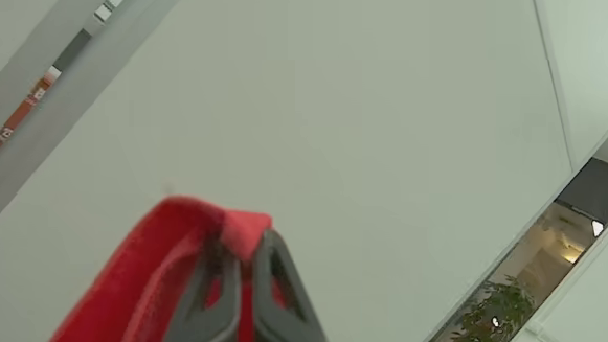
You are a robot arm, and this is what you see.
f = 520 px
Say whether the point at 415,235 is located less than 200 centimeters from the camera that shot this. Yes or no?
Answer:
Yes
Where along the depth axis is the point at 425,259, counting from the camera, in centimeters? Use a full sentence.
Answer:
Along the camera's viewing axis, the point at 425,259 is 105.2 centimeters out.
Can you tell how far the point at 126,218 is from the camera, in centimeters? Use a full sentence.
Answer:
The estimated depth of the point at 126,218 from the camera is 57.3 centimeters.
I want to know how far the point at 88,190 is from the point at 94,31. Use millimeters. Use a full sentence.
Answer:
distance from the point at 88,190 to the point at 94,31 is roughly 167 millimeters
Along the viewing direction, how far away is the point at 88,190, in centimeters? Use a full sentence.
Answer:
Relative to the camera, the point at 88,190 sits at a depth of 53.0 centimeters.
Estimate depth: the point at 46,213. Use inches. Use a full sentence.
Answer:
Seen from the camera, the point at 46,213 lies at a depth of 20.0 inches.
